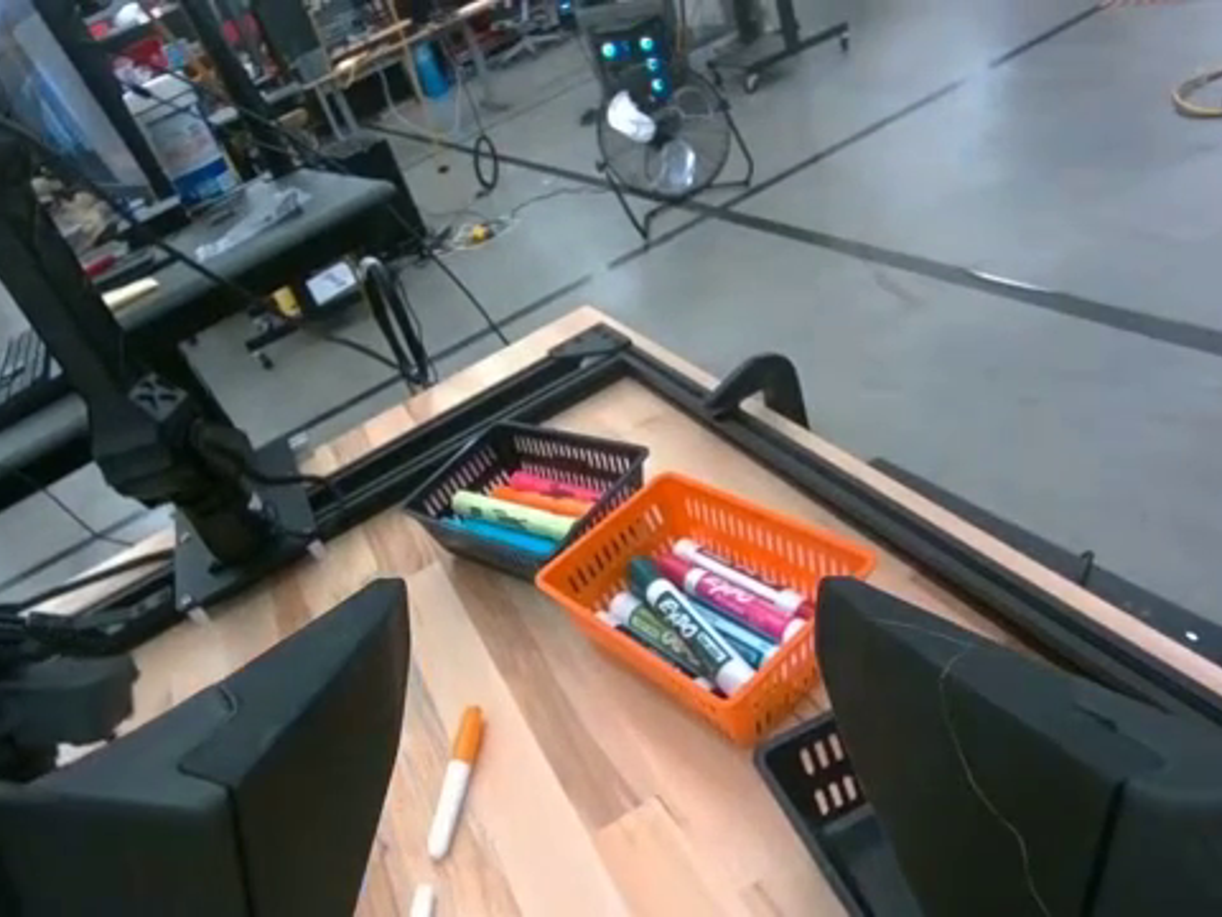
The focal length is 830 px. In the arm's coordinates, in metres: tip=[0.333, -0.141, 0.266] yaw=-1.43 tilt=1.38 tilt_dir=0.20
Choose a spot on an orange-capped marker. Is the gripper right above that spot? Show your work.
Orange-capped marker: pixel (469, 729)
Going straight down, the gripper lands: below the image
Gap right in the image: about -0.135 m
Gap up in the image: about 0.230 m
Image right, in the arm's axes = (cos(yaw), sin(yaw)) = (cos(-1.43), sin(-1.43)) = (0.140, -0.990)
Image up, in the arm's axes = (-sin(yaw), cos(yaw)) = (0.990, 0.140)
Move = gap right * image right + gap up * image up = -0.135 * (0.140, -0.990) + 0.230 * (0.990, 0.140) = (0.209, 0.166) m
New position = tip + move = (0.333, -0.141) + (0.209, 0.166) = (0.542, 0.025) m
Distance to move = sqrt(0.209^2 + 0.166^2) = 0.267 m
Lined up (within 0.02 m)? 0.267 >= 0.02, so no
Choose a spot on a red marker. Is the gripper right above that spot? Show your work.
Red marker: pixel (729, 599)
Going straight down, the gripper lands: below the image
Gap right in the image: about 0.023 m
Gap up in the image: about 0.260 m
Image right, in the arm's axes = (cos(yaw), sin(yaw)) = (cos(-1.43), sin(-1.43)) = (0.140, -0.990)
Image up, in the arm's axes = (-sin(yaw), cos(yaw)) = (0.990, 0.140)
Move = gap right * image right + gap up * image up = 0.023 * (0.140, -0.990) + 0.260 * (0.990, 0.140) = (0.261, 0.014) m
New position = tip + move = (0.333, -0.141) + (0.261, 0.014) = (0.594, -0.127) m
Distance to move = sqrt(0.261^2 + 0.014^2) = 0.261 m
Lined up (within 0.02 m)? 0.261 >= 0.02, so no
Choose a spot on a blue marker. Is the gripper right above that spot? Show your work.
Blue marker: pixel (525, 543)
Going straight down, the gripper lands: below the image
Gap right in the image: about -0.094 m
Gap up in the image: about 0.350 m
Image right, in the arm's axes = (cos(yaw), sin(yaw)) = (cos(-1.43), sin(-1.43)) = (0.140, -0.990)
Image up, in the arm's axes = (-sin(yaw), cos(yaw)) = (0.990, 0.140)
Move = gap right * image right + gap up * image up = -0.094 * (0.140, -0.990) + 0.350 * (0.990, 0.140) = (0.333, 0.142) m
New position = tip + move = (0.333, -0.141) + (0.333, 0.142) = (0.666, 0.001) m
Distance to move = sqrt(0.333^2 + 0.142^2) = 0.362 m
Lined up (within 0.02 m)? 0.362 >= 0.02, so no
